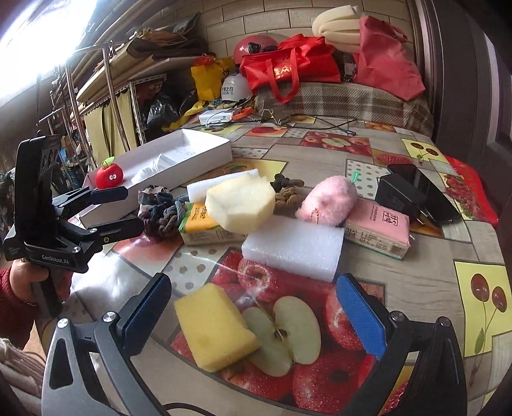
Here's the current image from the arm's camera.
### Report the longest visible dimension of the white foam block at pixel x=292, y=246.
a. 85 millimeters
b. 282 millimeters
c. 127 millimeters
d. 189 millimeters
a

### The pink plush toy at pixel x=329, y=203 and the yellow sponge at pixel x=214, y=327: which one is nearer to the camera?
a. the yellow sponge
b. the pink plush toy
a

### How far from the camera would you say the white foam block at pixel x=292, y=246 is?
a. 351 millimeters
b. 119 millimeters
c. 245 millimeters
d. 171 millimeters
d

### depth from camera for the pink tissue pack at pixel x=372, y=226
a. 90 millimeters
b. 165 millimeters
b

